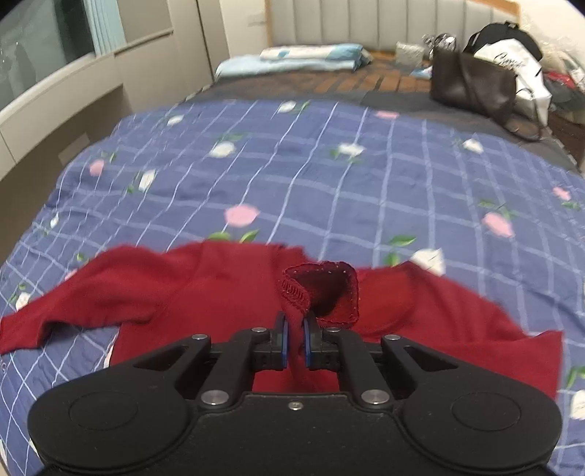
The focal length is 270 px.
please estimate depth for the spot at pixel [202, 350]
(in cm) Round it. About 8 centimetres.
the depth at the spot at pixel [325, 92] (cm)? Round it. About 77 centimetres.
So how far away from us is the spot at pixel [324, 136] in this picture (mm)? About 481 millimetres.
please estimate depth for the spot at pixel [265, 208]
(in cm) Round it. About 38 centimetres.
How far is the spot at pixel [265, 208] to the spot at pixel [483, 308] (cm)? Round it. About 31 centimetres.
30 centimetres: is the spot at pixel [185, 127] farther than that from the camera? Yes.
